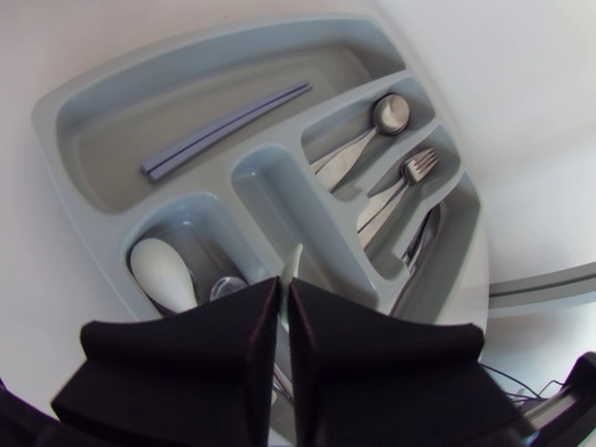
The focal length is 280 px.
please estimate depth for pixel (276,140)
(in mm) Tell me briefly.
Roughly 155 mm from the viewpoint.

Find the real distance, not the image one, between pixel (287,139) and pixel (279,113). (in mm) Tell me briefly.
Close to 74 mm.

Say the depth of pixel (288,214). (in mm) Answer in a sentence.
It's 182 mm away.

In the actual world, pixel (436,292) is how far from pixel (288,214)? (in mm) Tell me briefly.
Close to 161 mm.

